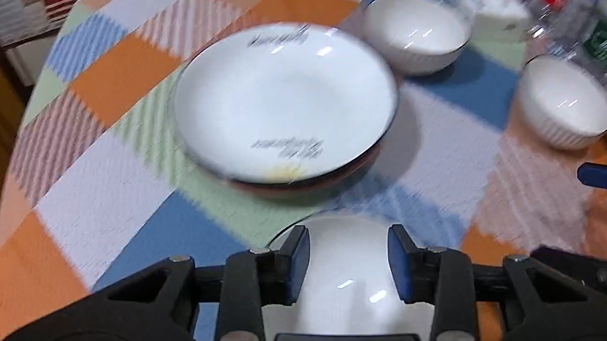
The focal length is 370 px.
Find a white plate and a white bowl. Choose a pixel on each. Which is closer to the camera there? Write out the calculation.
White plate: at (278, 102), depth: about 34.9 cm
White bowl: at (420, 33), depth: about 43.6 cm
Compare the depths: 34.9 < 43.6
Closer: white plate
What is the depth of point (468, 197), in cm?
32.7
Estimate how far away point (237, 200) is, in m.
0.308
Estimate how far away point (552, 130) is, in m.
0.330
